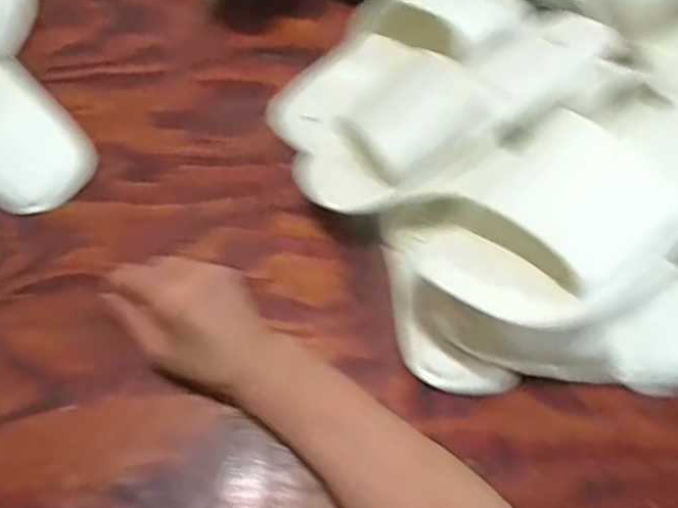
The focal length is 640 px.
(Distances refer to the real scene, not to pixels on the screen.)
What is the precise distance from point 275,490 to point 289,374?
0.255ft

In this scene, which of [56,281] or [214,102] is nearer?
[56,281]

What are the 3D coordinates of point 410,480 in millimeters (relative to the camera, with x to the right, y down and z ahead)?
(42, 136, 377)

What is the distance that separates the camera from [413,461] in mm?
382

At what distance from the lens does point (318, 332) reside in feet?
1.486

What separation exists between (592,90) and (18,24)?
486 mm

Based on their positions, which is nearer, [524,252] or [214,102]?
[524,252]

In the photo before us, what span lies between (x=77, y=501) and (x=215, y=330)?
0.145 m

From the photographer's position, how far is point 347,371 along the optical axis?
440 mm

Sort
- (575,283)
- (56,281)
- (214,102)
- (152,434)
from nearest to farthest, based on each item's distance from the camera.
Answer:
(575,283) → (152,434) → (56,281) → (214,102)

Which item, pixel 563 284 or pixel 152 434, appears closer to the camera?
pixel 563 284

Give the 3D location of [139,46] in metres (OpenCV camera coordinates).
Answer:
(-0.183, -0.188, 0.581)

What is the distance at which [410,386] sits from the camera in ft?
1.454

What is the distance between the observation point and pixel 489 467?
0.429 m

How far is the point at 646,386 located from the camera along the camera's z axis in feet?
1.440

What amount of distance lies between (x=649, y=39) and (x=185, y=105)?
384 mm

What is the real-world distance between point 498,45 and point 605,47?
0.255 ft

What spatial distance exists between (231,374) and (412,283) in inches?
5.51

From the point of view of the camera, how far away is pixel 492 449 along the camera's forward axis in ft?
1.421

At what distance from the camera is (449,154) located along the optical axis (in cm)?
46.1

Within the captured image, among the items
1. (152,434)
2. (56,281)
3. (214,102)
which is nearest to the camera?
(152,434)

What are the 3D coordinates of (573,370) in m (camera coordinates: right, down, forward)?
(0.157, 0.080, 0.441)

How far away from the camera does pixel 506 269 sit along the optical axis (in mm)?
396
